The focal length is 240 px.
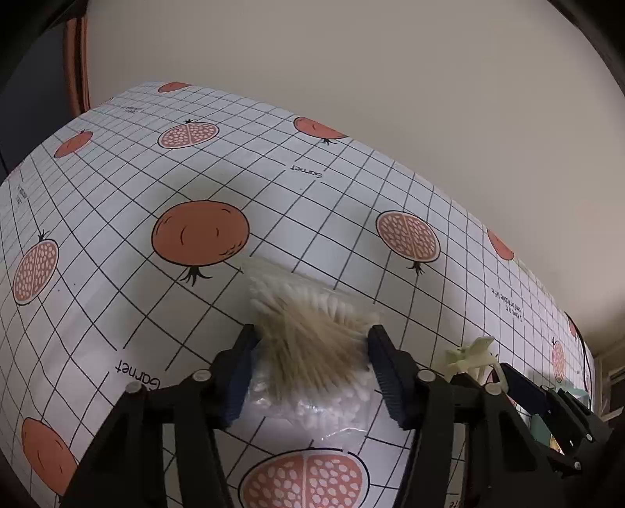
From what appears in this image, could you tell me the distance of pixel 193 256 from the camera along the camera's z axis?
14.4 centimetres

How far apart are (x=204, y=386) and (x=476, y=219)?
1.158 feet

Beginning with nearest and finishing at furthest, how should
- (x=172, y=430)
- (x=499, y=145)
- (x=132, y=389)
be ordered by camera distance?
(x=132, y=389) < (x=172, y=430) < (x=499, y=145)

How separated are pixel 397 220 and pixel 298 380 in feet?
0.564

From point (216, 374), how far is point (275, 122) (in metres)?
0.285

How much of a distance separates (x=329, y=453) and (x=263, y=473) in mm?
38

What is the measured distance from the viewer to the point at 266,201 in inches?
7.23

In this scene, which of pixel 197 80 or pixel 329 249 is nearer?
pixel 329 249

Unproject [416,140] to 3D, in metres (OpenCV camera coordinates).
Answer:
(0.136, -0.166, 0.257)

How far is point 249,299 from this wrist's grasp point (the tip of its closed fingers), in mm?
42

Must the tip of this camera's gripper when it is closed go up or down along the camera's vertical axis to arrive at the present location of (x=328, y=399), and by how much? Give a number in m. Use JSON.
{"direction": "down", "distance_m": 0.025}

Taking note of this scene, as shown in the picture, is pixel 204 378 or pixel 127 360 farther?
pixel 127 360

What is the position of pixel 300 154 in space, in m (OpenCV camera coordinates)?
(-0.011, -0.118, 0.228)

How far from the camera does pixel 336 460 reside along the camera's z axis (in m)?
0.102

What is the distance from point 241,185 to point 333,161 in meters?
0.106

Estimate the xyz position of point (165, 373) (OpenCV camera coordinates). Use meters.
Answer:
(-0.079, 0.057, 0.104)

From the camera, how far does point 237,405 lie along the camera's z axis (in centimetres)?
7.6

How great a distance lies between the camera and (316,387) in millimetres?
99

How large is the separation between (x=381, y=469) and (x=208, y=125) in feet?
1.163

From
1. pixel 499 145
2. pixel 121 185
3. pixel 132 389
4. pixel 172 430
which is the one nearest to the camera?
pixel 132 389

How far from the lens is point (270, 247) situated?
16.2 centimetres

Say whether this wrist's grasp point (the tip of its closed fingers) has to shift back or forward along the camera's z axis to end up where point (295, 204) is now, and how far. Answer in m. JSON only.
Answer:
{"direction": "forward", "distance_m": 0.058}

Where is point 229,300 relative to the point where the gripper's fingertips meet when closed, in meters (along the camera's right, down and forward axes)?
(-0.048, -0.016, 0.006)

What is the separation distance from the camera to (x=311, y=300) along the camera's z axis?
0.124 meters

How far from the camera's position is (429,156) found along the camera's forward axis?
0.262 m

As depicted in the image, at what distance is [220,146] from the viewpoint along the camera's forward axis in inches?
8.23
